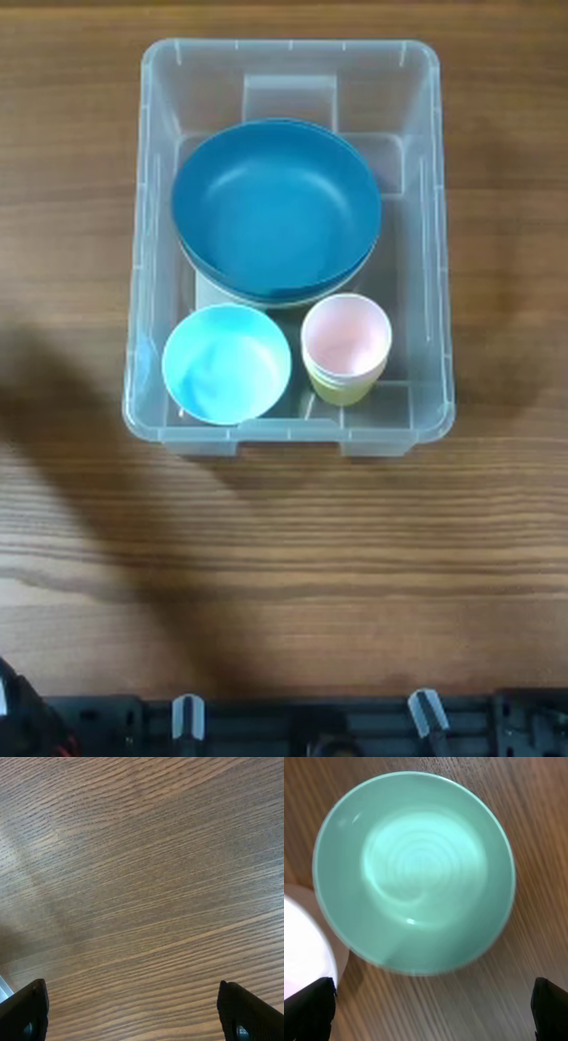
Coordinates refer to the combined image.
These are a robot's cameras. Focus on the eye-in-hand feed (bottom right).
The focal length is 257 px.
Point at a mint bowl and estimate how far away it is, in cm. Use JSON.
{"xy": [413, 871], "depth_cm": 20.0}
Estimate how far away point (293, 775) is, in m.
0.193
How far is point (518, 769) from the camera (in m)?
0.172
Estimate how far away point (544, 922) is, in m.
0.198
